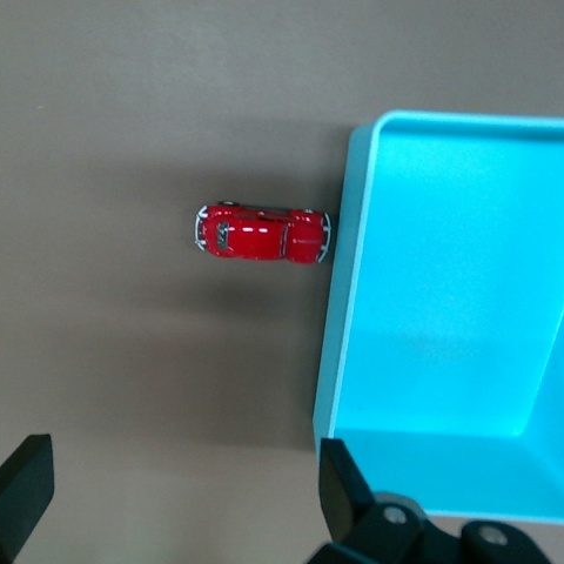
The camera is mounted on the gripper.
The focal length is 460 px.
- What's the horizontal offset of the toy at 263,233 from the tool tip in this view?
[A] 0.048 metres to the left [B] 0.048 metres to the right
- [B]
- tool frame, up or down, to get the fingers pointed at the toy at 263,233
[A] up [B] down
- [A]
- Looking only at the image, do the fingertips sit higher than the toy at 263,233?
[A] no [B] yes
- [A]
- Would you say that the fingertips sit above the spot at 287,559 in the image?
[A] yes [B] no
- [A]
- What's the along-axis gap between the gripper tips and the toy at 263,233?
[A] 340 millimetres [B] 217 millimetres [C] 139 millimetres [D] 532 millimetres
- [B]
